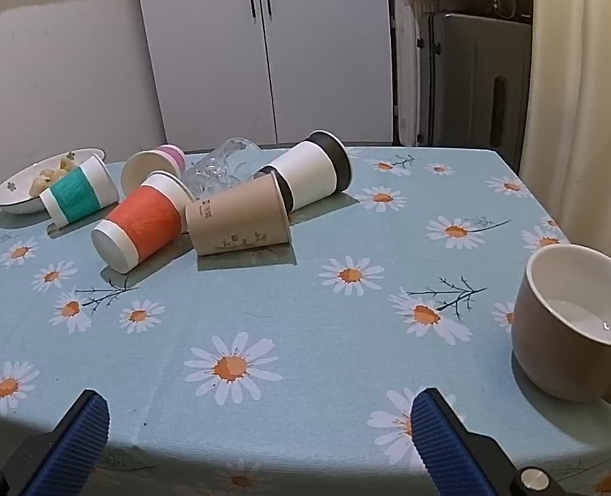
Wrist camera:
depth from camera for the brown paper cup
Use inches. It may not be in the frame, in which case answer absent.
14.1
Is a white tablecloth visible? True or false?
False
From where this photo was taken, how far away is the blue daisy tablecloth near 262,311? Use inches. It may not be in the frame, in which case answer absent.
12.5
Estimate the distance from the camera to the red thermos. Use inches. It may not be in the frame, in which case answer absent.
absent
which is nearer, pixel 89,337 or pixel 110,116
pixel 89,337
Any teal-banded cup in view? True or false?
True
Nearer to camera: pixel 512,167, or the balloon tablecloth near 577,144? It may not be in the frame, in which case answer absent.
absent
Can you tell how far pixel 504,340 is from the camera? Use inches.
10.8
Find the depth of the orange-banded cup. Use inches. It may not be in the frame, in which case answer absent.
14.1
